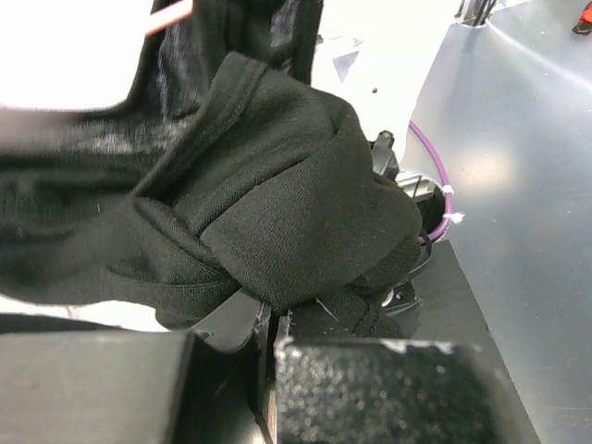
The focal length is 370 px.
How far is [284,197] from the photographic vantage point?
10.6cm

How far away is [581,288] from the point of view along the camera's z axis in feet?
1.107

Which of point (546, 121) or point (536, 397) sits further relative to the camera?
point (546, 121)

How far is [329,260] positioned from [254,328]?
35 millimetres

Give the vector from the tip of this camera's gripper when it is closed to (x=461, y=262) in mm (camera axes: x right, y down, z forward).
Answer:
(174, 19, 216)

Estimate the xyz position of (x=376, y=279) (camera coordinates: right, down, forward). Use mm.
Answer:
(27, 18, 120)

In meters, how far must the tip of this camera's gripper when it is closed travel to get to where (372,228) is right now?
0.045

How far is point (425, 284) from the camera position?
1.186 ft

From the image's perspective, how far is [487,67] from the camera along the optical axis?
1.518 feet

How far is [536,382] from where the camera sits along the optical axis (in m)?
0.312

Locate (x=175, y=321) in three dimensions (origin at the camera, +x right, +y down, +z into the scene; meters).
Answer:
(-0.043, 0.034, 0.131)

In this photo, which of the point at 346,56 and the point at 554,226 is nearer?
the point at 554,226

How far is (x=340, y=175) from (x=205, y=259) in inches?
2.01

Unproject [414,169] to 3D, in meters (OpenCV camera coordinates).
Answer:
(0.139, -0.065, 0.417)

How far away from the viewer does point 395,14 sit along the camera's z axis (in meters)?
0.259

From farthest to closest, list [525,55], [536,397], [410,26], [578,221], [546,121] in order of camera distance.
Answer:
[525,55] → [546,121] → [578,221] → [536,397] → [410,26]

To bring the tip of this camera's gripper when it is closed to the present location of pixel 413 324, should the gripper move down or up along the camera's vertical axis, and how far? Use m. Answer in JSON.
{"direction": "down", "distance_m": 0.077}

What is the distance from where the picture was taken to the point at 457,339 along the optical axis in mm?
336

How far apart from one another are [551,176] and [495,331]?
0.609 ft

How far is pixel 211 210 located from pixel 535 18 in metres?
0.580

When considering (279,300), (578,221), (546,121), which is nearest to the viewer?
(279,300)

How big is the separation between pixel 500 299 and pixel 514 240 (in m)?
0.065

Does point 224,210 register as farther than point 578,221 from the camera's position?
No

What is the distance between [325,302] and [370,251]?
0.024m

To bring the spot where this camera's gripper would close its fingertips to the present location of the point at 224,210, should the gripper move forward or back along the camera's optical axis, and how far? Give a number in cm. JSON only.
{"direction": "back", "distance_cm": 3.5}

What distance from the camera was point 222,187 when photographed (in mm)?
121

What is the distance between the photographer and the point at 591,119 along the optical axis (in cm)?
40.9
